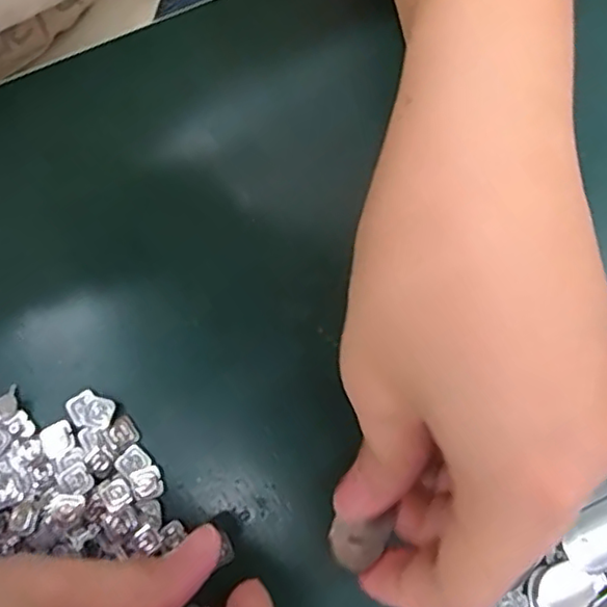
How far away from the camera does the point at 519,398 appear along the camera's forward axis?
0.400 ft

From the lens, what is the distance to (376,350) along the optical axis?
140 millimetres

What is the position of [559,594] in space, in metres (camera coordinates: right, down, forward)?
(0.084, 0.094, 0.203)

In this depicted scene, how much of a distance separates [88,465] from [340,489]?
92 millimetres

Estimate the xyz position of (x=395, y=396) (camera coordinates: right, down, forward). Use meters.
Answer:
(0.021, 0.021, 0.142)

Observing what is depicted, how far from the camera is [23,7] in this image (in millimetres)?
244

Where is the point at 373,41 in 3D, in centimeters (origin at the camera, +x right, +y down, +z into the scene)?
(3.1, -11.3, 25.8)

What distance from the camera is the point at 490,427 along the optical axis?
124 millimetres

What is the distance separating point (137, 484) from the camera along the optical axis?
226mm

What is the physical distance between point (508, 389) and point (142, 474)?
5.78 inches

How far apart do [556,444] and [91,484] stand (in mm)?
162

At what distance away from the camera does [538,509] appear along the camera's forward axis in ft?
0.41

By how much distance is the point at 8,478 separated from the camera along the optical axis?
9.02 inches

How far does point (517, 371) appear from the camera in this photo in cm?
12.2

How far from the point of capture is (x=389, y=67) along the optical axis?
0.26 meters

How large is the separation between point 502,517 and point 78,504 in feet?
0.49
